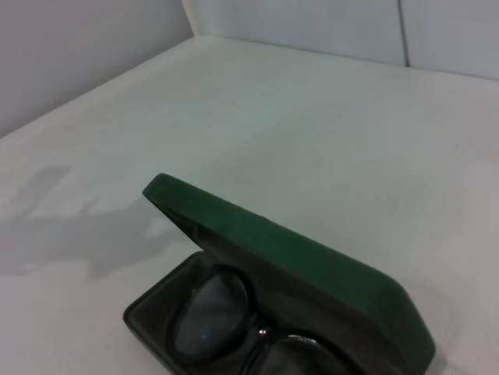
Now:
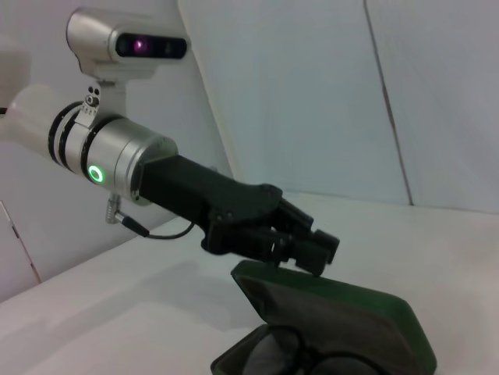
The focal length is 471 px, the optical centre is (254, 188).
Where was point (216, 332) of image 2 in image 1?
[143, 253]
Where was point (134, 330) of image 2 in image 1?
[44, 243]
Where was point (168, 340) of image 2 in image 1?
[83, 261]
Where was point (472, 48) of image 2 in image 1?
out of view
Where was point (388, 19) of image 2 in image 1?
out of view
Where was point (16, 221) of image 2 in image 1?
out of view
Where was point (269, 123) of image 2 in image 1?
out of view
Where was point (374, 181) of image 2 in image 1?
[361, 33]
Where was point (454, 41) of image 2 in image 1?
out of view
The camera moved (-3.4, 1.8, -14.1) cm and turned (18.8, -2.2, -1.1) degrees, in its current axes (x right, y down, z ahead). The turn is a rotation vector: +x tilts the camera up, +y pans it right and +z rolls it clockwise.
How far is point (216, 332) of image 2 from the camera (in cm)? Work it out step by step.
In image 1: (143, 253)
Lens distortion: small
With the camera's turn undone = (143, 253) rotated by (-18.8, 2.2, 1.1) degrees = (148, 421)
Shift in y = 421 - 332 = 89 px
Pixels from centre = 421 - 188 = 233 px
Depth = (focal length × move down - pixels from centre × move ahead) / shift = (471 × 1.8 - 233 × (-14.1)) / 89 = (847.8 - (-3285.3)) / 89 = 4133.1 / 89 = 46.4 cm
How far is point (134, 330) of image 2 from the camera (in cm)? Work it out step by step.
In image 1: (44, 243)
Lens distortion: small
With the camera's turn undone = (44, 243) rotated by (-18.8, 2.2, 1.1) degrees = (44, 405)
Shift in x = 44 - 134 = -90 px
Pixels from centre = 44 - 254 = -210 px
Depth = (focal length × move right - pixels from centre × move ahead) / shift = (471 × (-3.4) - (-210) × (-14.1)) / (-90) = (-1601.4 - 2961) / (-90) = -4562.4 / (-90) = 50.7 cm
